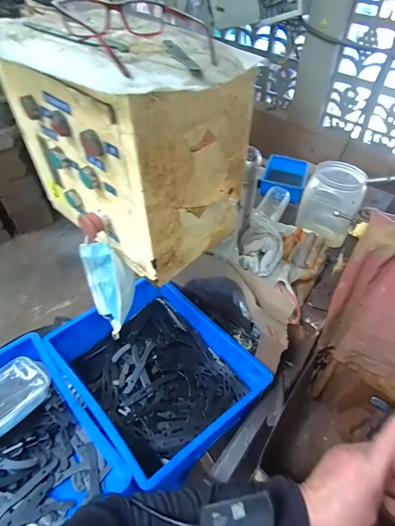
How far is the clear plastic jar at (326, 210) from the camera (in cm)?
80.6
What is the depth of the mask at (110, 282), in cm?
52.9
